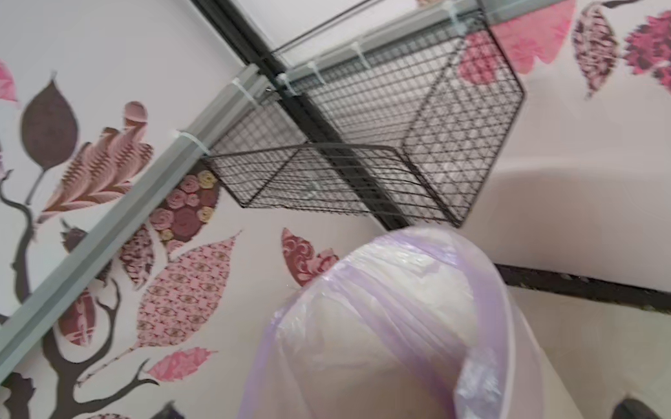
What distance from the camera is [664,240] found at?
0.460 meters

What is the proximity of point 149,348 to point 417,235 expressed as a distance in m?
0.385

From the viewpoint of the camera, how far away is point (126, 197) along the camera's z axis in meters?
0.550

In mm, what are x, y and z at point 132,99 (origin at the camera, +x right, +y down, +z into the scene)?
(-240, -128, 562)

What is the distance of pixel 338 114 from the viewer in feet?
2.146

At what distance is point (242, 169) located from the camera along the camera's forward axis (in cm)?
61.1

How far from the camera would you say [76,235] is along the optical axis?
539 mm

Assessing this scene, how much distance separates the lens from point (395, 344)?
0.485 m

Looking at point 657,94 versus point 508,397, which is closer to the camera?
point 508,397

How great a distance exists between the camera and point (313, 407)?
448 millimetres

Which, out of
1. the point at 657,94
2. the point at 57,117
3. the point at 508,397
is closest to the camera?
the point at 508,397

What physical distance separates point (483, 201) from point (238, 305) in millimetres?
377

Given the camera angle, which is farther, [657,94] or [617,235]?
[617,235]

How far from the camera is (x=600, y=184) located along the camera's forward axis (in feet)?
1.512

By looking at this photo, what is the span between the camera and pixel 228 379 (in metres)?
0.646

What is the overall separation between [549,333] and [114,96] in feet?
2.023

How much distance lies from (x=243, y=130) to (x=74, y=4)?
222 mm

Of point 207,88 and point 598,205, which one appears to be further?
point 207,88

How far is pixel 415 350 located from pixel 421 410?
0.089 metres

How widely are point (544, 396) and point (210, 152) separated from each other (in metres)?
0.455

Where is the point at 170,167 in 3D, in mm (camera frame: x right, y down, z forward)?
(-194, -50, 560)

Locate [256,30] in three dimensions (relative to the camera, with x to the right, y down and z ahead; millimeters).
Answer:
(-104, -233, 606)

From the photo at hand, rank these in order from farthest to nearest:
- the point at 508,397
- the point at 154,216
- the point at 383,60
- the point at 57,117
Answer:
the point at 154,216
the point at 57,117
the point at 383,60
the point at 508,397
